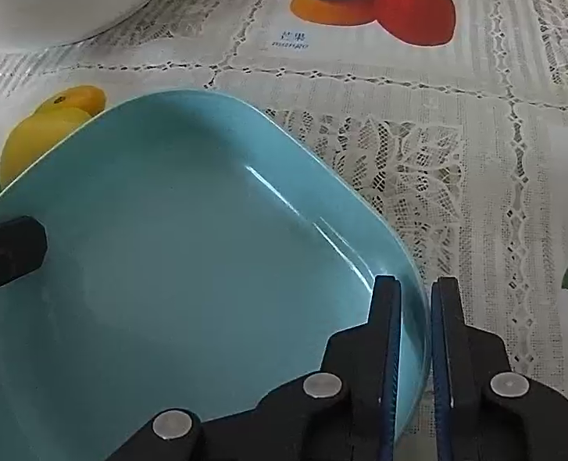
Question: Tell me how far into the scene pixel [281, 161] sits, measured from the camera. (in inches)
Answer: 6.3 in.

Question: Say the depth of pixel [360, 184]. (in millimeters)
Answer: 172 mm.

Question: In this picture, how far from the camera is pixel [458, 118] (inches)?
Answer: 7.1 in.

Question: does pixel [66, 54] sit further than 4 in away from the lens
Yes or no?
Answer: Yes.

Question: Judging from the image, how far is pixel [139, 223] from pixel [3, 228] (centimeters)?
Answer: 5.2 cm.

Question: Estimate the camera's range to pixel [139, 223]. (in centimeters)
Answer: 17.2 cm.

